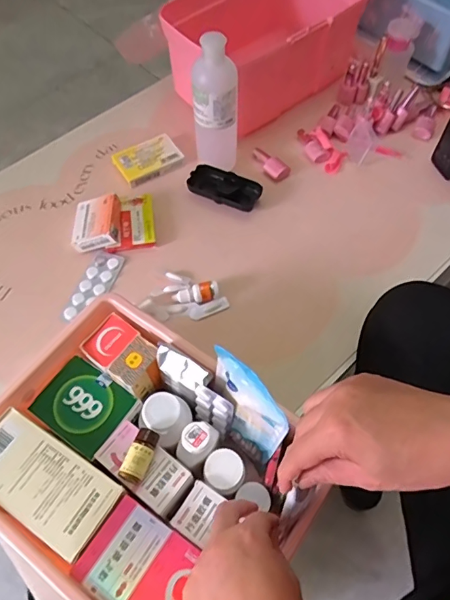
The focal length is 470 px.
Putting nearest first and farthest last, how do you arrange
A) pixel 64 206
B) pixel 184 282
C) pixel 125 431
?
pixel 125 431, pixel 184 282, pixel 64 206

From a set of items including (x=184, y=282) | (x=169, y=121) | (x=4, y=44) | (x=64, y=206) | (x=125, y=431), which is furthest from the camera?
(x=4, y=44)

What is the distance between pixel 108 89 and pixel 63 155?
78.6 cm

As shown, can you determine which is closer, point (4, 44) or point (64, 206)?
point (64, 206)

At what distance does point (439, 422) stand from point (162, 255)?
0.457 meters

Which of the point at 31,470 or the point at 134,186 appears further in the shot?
the point at 134,186

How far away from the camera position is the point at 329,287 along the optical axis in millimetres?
652

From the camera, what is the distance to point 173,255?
67.1 cm

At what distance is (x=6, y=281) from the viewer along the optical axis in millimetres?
661

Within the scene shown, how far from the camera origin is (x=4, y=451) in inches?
17.29

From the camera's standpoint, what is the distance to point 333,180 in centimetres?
73.2

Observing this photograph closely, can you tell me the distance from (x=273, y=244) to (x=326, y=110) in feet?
0.981

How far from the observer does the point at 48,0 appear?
5.350 feet

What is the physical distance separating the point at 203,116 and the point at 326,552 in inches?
28.58

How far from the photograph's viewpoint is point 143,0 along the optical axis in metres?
1.683

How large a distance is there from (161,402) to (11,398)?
0.505ft

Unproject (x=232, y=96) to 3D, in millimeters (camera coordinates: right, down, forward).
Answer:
(10, -279, 646)

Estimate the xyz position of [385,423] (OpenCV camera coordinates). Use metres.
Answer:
(0.103, 0.079, 0.302)

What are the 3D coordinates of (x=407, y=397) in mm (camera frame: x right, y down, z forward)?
(123, 66, 317)

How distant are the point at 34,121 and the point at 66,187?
2.548ft

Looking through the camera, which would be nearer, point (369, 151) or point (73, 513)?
point (73, 513)

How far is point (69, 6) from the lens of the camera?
1.618 m

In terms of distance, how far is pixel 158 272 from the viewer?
25.88 inches
